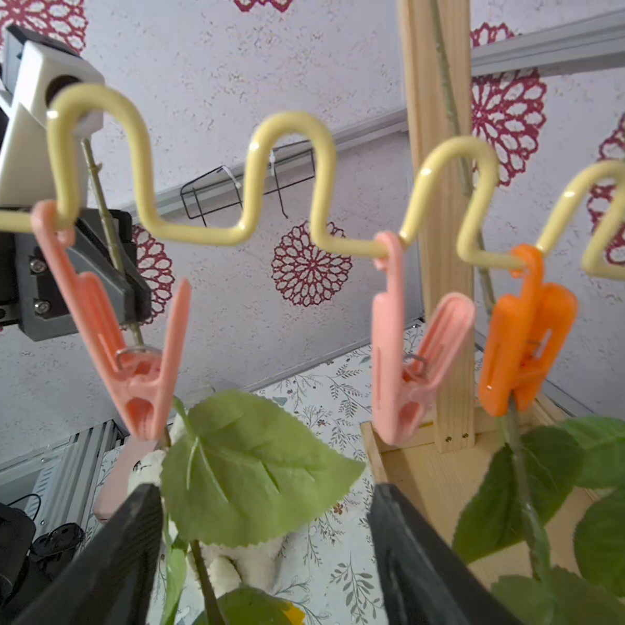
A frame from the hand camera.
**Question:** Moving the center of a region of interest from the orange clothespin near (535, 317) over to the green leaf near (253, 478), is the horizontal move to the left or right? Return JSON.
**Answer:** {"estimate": "left"}

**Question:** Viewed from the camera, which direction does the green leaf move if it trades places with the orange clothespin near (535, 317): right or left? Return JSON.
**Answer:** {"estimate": "right"}

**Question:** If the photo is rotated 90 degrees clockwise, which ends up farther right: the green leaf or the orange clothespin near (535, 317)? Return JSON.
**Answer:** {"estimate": "the orange clothespin"}

